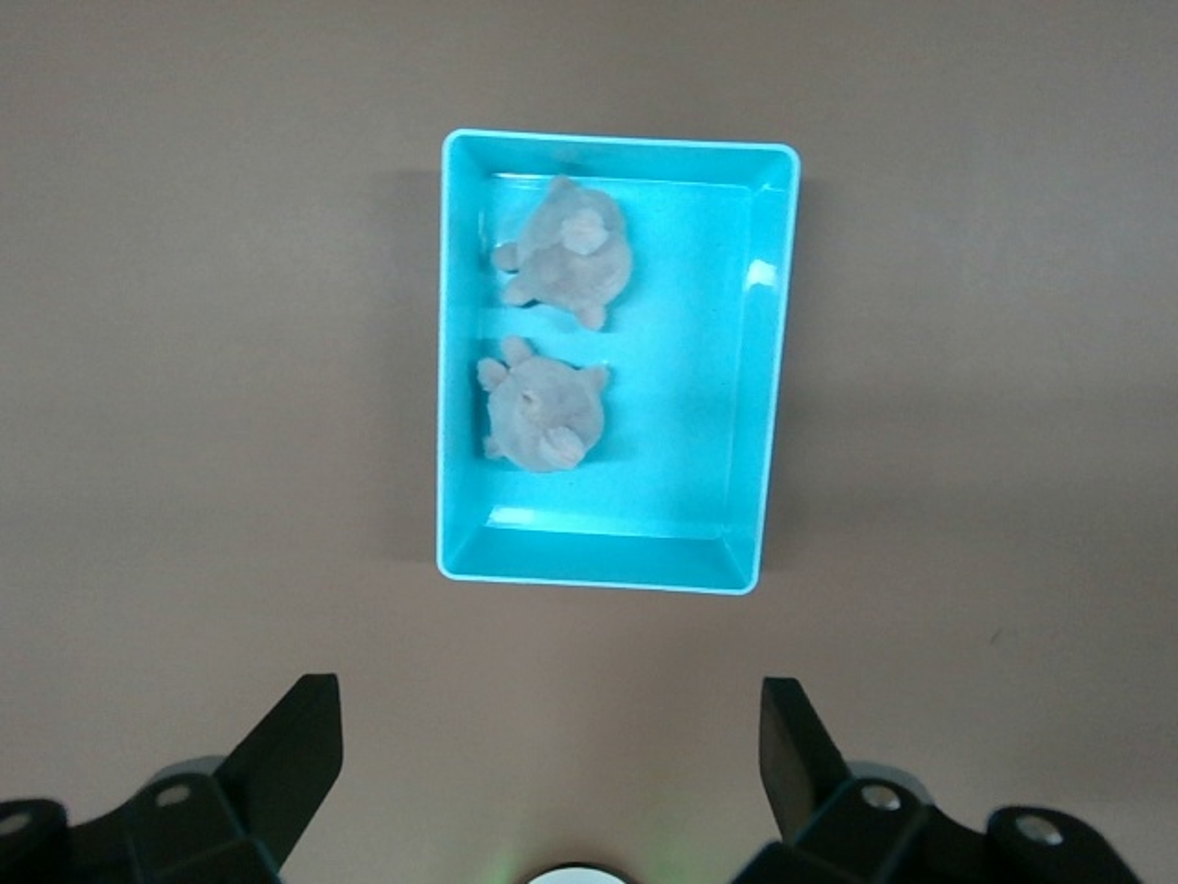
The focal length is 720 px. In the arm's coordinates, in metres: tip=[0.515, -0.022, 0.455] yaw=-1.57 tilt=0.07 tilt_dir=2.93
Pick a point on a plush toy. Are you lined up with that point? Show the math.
Plush toy: pixel (571, 256)
Going straight down, the gripper lands at: (588, 456)
Offset right in the image ~ -0.009 m
Offset up in the image ~ 0.145 m
Image right, in the arm's axes = (cos(yaw), sin(yaw)) = (cos(-1.57), sin(-1.57)) = (0.001, -1.000)
Image up, in the arm's axes = (-sin(yaw), cos(yaw)) = (1.000, 0.001)
Move = offset right * image right + offset up * image up = -0.009 * (0.001, -1.000) + 0.145 * (1.000, 0.001) = (0.145, 0.009) m
Target = tip + move = (0.515, -0.022) + (0.145, 0.009) = (0.660, -0.013) m
Distance to move = sqrt(0.145**2 + 0.009**2) = 0.145 m
Lined up (within 0.02 m)? 0.145 >= 0.02, so no
